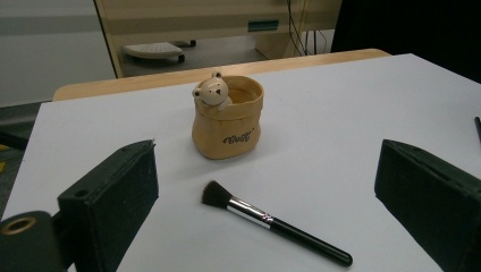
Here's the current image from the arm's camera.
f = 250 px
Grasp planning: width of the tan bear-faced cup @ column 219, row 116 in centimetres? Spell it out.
seven centimetres
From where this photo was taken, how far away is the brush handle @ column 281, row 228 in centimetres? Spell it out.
twenty-two centimetres
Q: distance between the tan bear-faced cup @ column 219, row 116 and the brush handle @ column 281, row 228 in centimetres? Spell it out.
twelve centimetres
